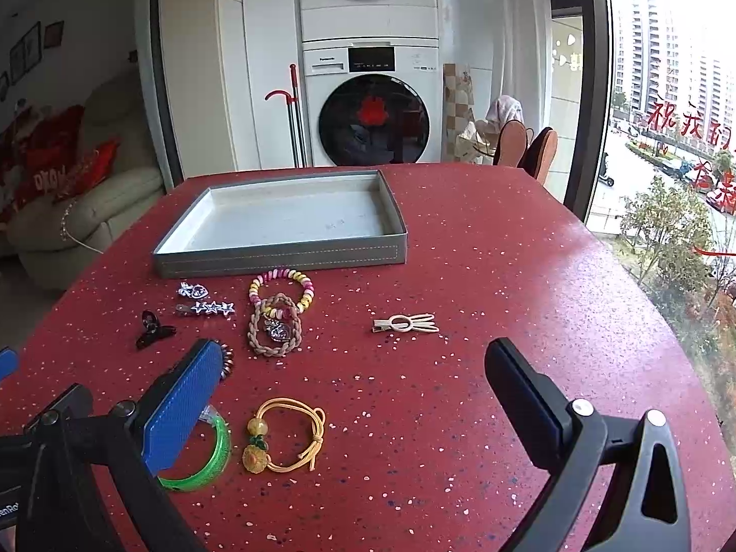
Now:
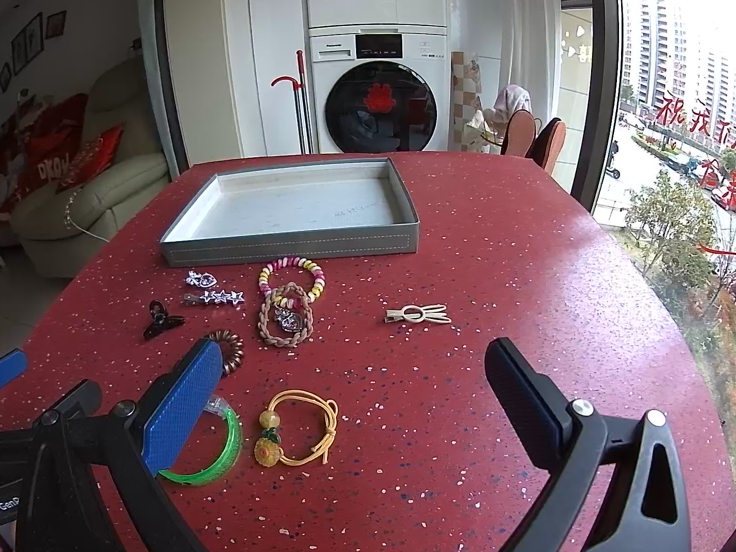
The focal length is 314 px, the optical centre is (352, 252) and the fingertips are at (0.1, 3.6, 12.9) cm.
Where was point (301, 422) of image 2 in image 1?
[289, 430]
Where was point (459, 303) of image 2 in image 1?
[447, 312]
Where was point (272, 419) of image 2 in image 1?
[260, 426]
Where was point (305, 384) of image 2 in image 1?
[294, 392]
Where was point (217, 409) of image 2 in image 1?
[206, 417]
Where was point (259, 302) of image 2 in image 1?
[249, 313]
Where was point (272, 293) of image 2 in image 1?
[262, 304]
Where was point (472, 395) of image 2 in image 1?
[460, 403]
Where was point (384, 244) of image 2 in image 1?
[373, 256]
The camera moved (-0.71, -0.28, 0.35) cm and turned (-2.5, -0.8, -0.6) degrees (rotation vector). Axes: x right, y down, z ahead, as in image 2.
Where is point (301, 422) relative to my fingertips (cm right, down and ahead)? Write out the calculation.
Same point in image 1: (289, 430)
Lens distortion: too large to triangulate
Estimated depth: about 18.4 cm
Right of the camera: about -3.3 cm
Down from the camera: about 11.3 cm
From the fingertips = (right, down, depth) - fingertips = (-3.3, 11.3, 18.4) - (0.1, 3.6, 12.9) = (-3.4, 7.7, 5.5) cm
Between the fingers? no
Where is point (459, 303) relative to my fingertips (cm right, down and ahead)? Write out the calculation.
Same point in image 1: (447, 312)
Lens distortion: small
With the camera's turn undone = (447, 312) rotated by (2.5, 0.8, 0.6) degrees = (451, 299)
Parallax in x = 451 - 459 = -8 px, too small to triangulate
Estimated depth: about 26.5 cm
Right of the camera: about 9.5 cm
Down from the camera: about 4.6 cm
From the fingertips = (right, down, depth) - fingertips = (9.5, 4.6, 26.5) - (0.1, 3.6, 12.9) = (9.4, 1.0, 13.6) cm
Between the fingers? no
